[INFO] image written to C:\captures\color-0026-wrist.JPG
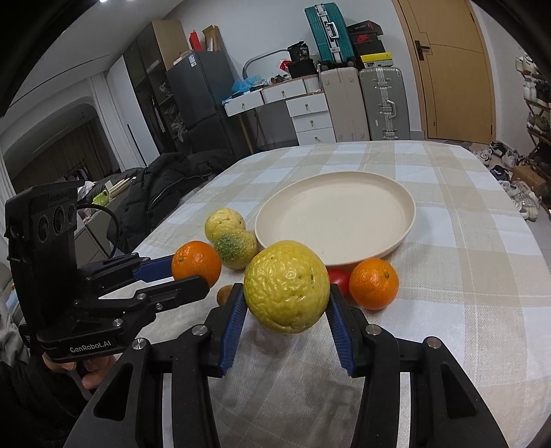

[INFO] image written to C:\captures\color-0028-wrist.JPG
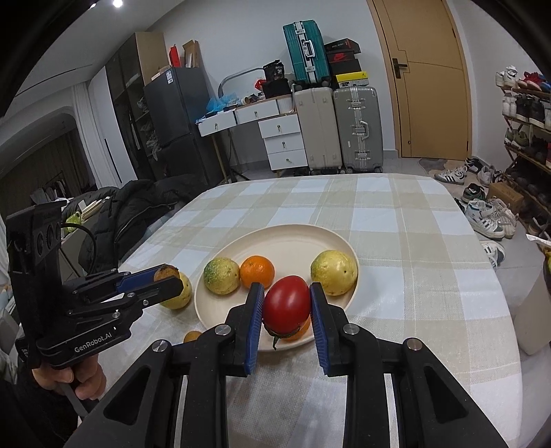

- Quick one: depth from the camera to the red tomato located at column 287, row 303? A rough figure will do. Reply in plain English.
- The red tomato located at column 287, row 303 lies at roughly 109 millimeters from the camera.
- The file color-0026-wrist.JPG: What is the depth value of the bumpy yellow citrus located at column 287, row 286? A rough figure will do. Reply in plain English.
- In camera coordinates, the bumpy yellow citrus located at column 287, row 286 has a depth of 100 millimeters.
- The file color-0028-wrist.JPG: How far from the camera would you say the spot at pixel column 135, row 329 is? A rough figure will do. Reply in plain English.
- Relative to the camera, the spot at pixel column 135, row 329 sits at a depth of 239 millimeters.
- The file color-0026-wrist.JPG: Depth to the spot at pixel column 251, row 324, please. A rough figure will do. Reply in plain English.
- The camera is separated from the spot at pixel column 251, row 324 by 185 millimeters.
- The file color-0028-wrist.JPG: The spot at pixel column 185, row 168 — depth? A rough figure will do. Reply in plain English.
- From the lens, the spot at pixel column 185, row 168 is about 2399 millimeters away.
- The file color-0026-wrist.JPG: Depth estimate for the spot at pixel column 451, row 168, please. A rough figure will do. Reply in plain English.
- Looking through the camera, the spot at pixel column 451, row 168 is about 304 millimeters away.
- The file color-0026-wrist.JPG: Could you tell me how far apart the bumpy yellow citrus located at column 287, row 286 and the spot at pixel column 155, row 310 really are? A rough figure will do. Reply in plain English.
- Between the bumpy yellow citrus located at column 287, row 286 and the spot at pixel column 155, row 310, the distance is 93 millimeters.
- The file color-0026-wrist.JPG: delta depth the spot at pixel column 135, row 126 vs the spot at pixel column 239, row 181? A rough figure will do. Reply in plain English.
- The spot at pixel column 135, row 126 is farther from the camera than the spot at pixel column 239, row 181 by 1978 millimeters.
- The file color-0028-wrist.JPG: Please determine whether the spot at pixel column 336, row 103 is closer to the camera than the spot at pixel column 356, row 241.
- no
